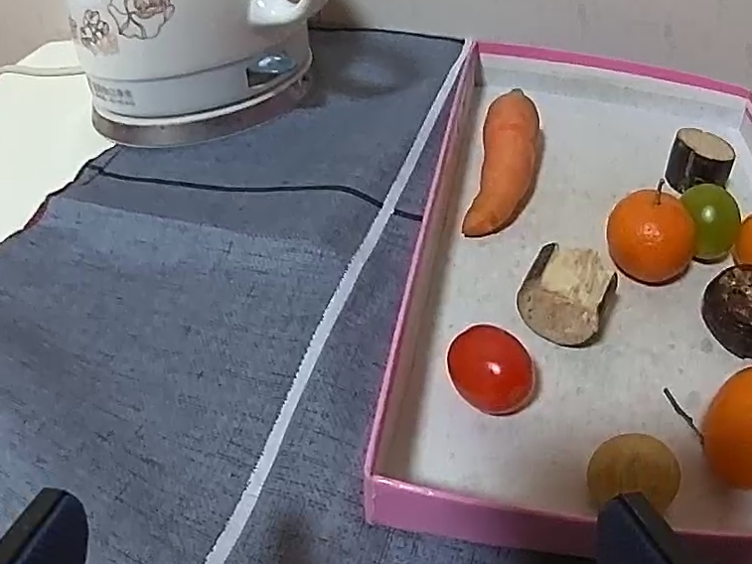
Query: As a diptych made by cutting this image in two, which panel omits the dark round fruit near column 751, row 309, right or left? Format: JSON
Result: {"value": "left"}
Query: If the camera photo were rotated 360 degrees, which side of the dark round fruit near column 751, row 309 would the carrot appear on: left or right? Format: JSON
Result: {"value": "left"}
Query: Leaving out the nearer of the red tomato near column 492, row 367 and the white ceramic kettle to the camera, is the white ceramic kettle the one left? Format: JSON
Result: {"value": "yes"}
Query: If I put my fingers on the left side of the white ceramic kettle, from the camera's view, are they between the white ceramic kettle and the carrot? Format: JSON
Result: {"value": "no"}
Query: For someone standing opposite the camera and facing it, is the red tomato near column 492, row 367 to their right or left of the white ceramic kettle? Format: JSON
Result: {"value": "left"}
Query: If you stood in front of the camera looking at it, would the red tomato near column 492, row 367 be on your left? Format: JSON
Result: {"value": "yes"}
